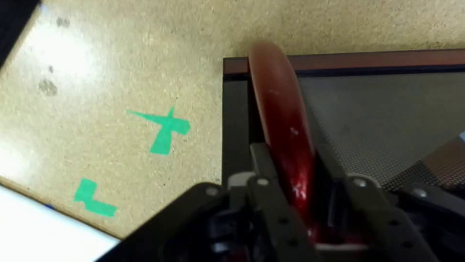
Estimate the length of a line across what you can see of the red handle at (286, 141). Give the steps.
Physical size ≈ 1.9 cm
Edge pixels: (268, 146), (311, 136)
Apparent size = √((311 − 268)² + (146 − 136)²) = 44 px
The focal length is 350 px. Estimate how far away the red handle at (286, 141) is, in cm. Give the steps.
Distance = focal length × physical size / apparent size = 350 × 1.9 / 44 = 15.1 cm
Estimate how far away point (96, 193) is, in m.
0.480
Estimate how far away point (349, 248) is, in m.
0.097
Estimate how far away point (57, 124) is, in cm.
42.7
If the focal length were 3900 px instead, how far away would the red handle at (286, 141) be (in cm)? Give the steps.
Distance = focal length × physical size / apparent size = 3900 × 1.9 / 44 = 168.4 cm
